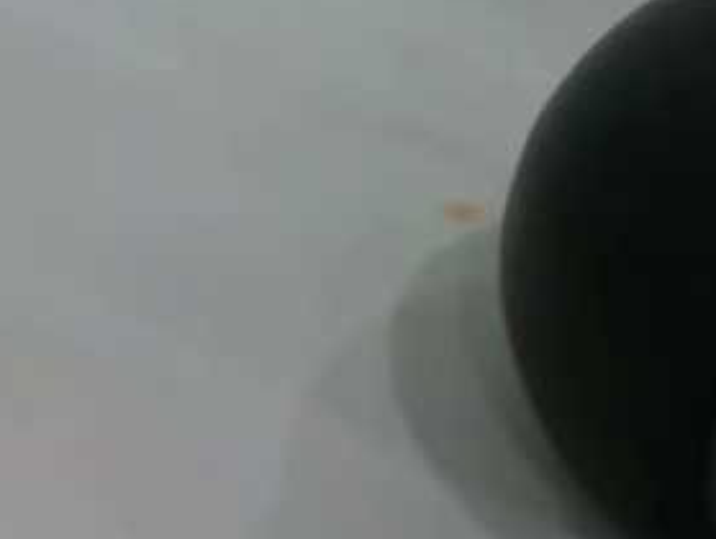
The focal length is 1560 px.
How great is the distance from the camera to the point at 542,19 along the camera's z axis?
43.5 cm

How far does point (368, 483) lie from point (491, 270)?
0.245ft

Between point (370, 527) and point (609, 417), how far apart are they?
4.7 cm

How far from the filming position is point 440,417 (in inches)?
11.34

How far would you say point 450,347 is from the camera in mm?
306

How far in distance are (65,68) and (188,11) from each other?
0.05 m

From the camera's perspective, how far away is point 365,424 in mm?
283

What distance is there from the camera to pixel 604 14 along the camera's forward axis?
44.6 cm

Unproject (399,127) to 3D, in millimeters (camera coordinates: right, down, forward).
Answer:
(10, -34, 373)

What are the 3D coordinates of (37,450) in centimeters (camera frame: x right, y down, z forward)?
(-5.4, 3.1, 26.2)

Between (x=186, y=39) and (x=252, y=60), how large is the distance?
0.058 feet

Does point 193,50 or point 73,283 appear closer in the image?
point 73,283

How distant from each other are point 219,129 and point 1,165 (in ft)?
0.17

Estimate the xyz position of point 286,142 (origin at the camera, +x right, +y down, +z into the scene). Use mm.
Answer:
(-17, -29, 358)

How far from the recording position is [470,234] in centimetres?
34.0

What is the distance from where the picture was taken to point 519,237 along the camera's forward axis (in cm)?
26.3

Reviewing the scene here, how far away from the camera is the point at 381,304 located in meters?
0.31

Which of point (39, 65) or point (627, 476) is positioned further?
point (39, 65)

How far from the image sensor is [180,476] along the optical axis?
26.4 centimetres

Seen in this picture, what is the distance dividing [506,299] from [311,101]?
0.397 ft

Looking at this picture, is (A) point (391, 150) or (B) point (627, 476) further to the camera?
(A) point (391, 150)
